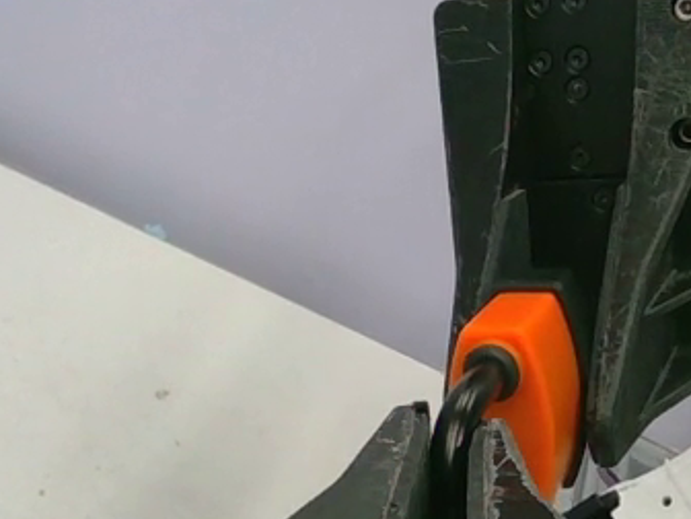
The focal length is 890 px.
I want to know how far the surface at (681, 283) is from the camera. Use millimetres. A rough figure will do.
210 millimeters.
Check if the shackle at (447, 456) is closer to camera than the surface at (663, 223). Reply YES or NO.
YES.
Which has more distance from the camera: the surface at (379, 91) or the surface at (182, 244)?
The surface at (182, 244).
